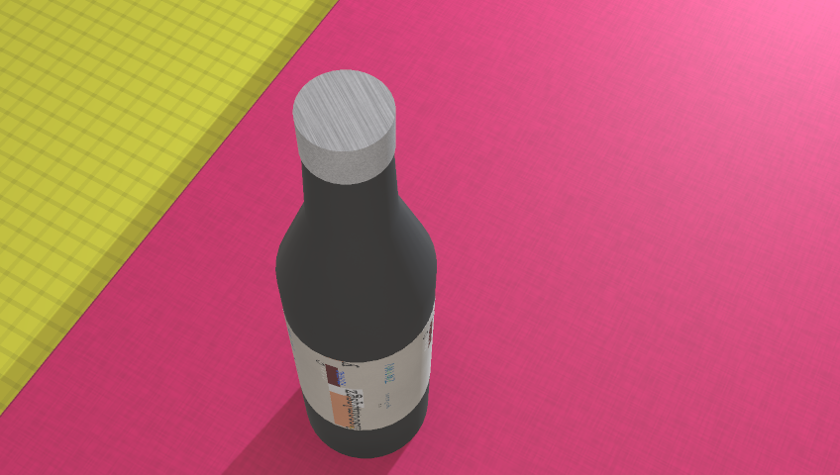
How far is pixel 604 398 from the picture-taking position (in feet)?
1.616

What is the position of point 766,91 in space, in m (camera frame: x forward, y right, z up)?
(0.592, 0.206, 0.087)

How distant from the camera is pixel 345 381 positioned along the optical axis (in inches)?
15.47

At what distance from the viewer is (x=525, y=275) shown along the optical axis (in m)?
0.527

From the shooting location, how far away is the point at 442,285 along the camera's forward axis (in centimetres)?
52.3

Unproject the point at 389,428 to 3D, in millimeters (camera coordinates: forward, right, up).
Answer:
(447, -14, -86)

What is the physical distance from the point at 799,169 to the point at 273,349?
310 mm

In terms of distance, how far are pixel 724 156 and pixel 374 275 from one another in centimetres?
30.2

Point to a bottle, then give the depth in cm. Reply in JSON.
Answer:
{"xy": [357, 272], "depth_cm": 33.6}

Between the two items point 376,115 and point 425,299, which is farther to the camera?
point 425,299

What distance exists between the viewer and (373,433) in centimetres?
44.6

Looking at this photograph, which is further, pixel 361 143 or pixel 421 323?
pixel 421 323

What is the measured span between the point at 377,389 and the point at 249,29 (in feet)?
4.181

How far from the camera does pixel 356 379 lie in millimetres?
390

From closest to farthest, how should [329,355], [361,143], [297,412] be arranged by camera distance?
[361,143] < [329,355] < [297,412]

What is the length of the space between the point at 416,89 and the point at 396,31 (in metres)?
0.047

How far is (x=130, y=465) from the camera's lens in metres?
0.471

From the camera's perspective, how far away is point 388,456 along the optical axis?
0.476 m
